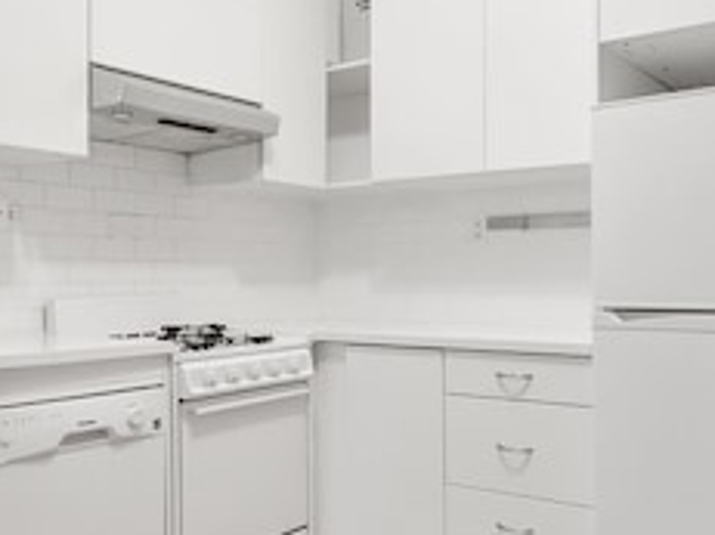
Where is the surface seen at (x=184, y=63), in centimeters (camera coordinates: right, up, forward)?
(-51, 62, 252)

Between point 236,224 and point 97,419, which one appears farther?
point 236,224

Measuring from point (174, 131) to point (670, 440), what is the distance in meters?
1.75

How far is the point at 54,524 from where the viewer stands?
194 centimetres

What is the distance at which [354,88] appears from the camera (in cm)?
316

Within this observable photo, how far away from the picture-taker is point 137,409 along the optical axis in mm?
2110

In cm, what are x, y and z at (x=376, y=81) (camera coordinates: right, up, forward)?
(8, 63, 276)

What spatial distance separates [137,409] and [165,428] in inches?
4.5

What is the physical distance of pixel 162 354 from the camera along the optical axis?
218 centimetres

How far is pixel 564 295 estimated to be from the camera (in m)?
2.70

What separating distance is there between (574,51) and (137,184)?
149 cm

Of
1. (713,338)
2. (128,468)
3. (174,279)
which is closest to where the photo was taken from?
(713,338)

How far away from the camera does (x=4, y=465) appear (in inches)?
73.1

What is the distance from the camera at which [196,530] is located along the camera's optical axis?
88.4 inches

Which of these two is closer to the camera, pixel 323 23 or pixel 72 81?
pixel 72 81

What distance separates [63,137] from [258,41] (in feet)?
2.59

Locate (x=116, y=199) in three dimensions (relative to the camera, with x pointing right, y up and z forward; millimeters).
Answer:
(-775, 218, 2726)

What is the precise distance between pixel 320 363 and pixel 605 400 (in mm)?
1067

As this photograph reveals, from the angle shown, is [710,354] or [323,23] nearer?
[710,354]

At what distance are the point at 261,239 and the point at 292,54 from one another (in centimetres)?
74

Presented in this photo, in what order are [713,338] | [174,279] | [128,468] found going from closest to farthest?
[713,338] → [128,468] → [174,279]

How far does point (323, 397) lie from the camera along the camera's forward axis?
2.65 metres

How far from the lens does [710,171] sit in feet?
5.67
